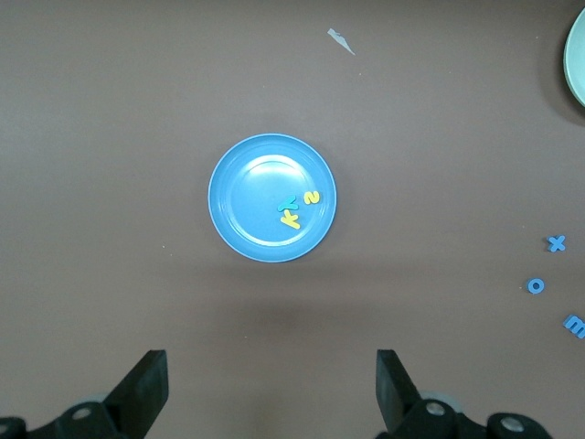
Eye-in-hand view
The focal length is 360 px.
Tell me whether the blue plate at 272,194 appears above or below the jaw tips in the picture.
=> Above.
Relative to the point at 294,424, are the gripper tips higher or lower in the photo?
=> Higher.
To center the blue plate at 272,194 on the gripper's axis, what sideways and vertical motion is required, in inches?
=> Left by 1.0 inches, then up by 2.9 inches.
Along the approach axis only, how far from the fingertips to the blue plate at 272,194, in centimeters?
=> Approximately 40.4 centimeters.
